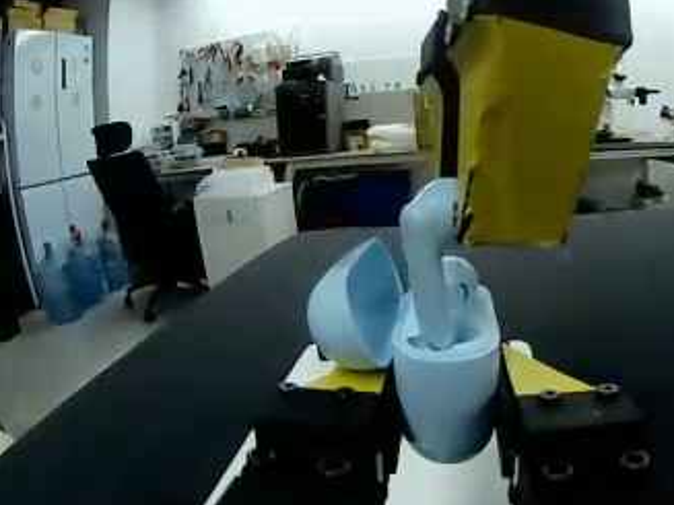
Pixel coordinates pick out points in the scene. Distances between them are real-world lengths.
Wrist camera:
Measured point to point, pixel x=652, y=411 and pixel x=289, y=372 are 24 cm apart.
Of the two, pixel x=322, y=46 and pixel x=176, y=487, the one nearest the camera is pixel x=176, y=487.
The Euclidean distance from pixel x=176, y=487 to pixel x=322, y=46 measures 324 cm.
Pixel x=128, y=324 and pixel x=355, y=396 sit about 260 cm from each other.
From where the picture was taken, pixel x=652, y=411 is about 19 cm away.
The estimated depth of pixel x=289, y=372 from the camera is 31 cm.
